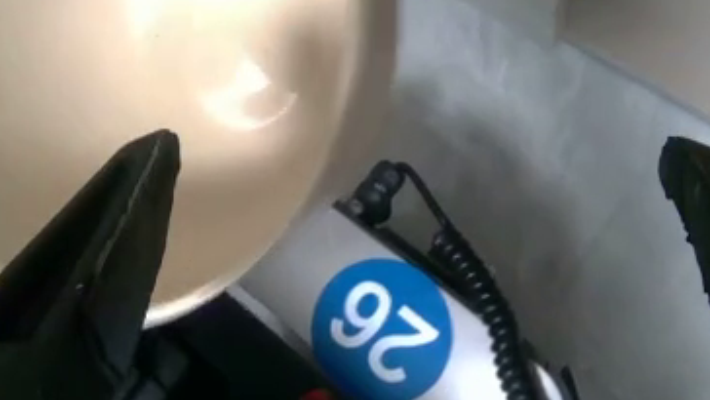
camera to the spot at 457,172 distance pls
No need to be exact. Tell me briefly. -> Estimated at 0.69m.
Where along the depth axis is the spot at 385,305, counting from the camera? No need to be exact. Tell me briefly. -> I'd estimate 0.44m.
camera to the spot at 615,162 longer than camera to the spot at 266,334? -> yes
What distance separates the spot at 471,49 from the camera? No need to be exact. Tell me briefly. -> Around 0.70m.
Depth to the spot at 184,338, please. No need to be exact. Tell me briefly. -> 0.50m from the camera.
